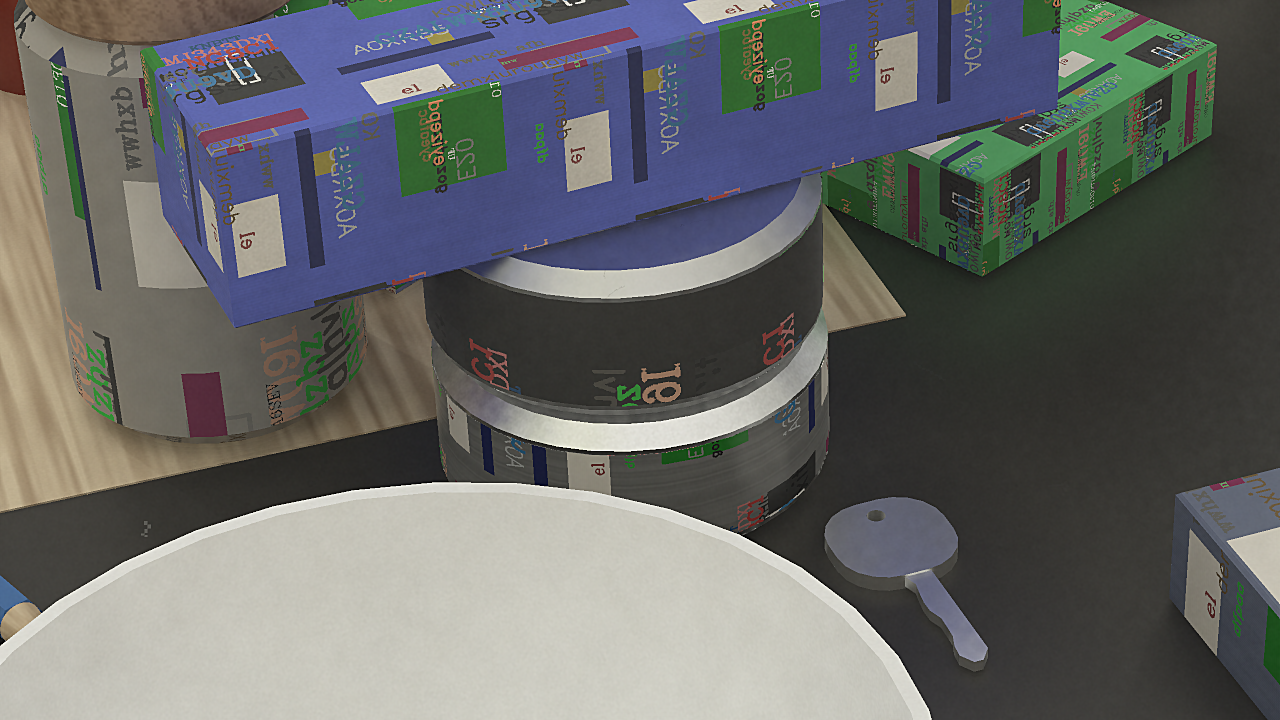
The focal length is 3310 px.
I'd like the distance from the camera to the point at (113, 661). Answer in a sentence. The point at (113, 661) lies at roughly 587 millimeters from the camera.
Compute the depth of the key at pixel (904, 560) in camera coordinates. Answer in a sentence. The key at pixel (904, 560) lies at roughly 686 millimeters from the camera.
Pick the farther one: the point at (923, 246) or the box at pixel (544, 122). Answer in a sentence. Measured from the camera, the farther of the point at (923, 246) and the box at pixel (544, 122) is the point at (923, 246).
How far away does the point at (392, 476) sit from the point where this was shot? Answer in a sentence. The range from the camera to the point at (392, 476) is 724 millimeters.
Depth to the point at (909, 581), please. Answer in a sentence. In this image, the depth of the point at (909, 581) is roughly 681 millimeters.
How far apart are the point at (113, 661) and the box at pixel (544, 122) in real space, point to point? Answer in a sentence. The direct distance between the point at (113, 661) and the box at pixel (544, 122) works out to 140 millimeters.
